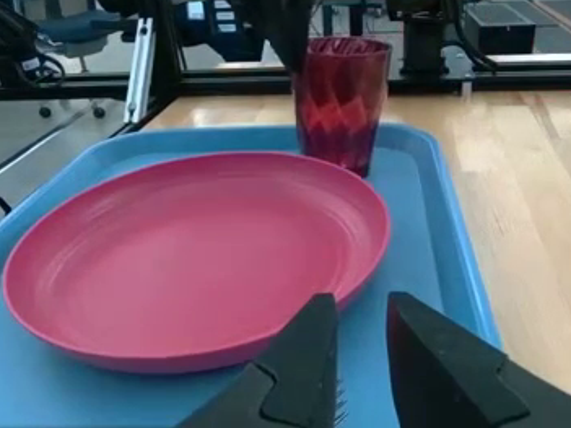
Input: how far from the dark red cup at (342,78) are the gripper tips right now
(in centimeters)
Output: 33.3
